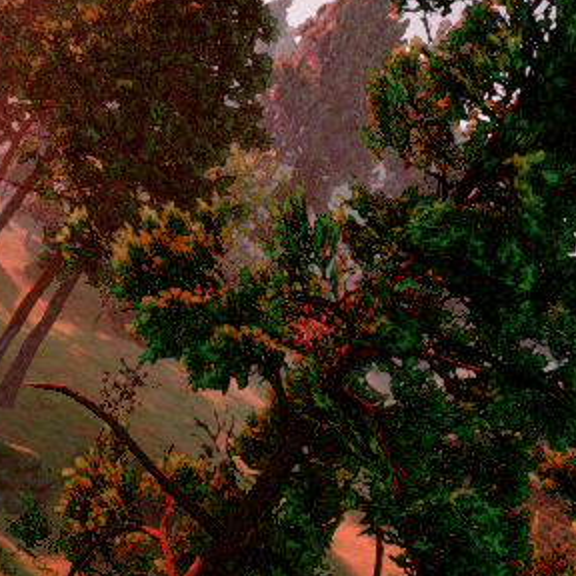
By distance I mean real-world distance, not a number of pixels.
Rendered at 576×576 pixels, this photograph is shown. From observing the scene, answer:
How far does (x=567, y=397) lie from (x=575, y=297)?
1167 millimetres

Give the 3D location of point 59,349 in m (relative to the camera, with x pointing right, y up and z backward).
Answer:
(-18.43, -5.05, -54.91)

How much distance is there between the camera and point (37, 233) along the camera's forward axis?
81897 millimetres

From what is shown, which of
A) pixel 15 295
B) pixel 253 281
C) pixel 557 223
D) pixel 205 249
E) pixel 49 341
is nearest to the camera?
pixel 557 223

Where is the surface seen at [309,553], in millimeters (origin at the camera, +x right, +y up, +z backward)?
(308, -3352, -8078)

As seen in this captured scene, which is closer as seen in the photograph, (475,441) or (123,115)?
(475,441)

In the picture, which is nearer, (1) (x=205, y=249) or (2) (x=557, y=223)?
(2) (x=557, y=223)

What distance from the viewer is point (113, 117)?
28719 mm

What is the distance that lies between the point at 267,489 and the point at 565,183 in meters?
6.03

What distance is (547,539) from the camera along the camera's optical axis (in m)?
58.0

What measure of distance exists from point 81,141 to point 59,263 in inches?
293

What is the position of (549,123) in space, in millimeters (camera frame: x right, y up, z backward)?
(3168, 1984, -7422)

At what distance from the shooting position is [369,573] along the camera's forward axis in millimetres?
41893

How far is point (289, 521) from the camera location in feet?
28.4

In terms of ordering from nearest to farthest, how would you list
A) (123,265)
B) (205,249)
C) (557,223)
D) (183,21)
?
(557,223)
(123,265)
(205,249)
(183,21)

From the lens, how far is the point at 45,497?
1331 inches

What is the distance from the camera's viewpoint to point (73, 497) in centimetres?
1082

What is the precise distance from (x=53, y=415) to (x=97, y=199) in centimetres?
1800

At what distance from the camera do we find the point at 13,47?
40985 millimetres

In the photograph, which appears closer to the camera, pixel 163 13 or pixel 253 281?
pixel 253 281

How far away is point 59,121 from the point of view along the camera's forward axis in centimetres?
4006

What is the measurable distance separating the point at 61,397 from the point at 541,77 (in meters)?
44.1

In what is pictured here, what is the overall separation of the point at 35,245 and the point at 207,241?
71.1 m
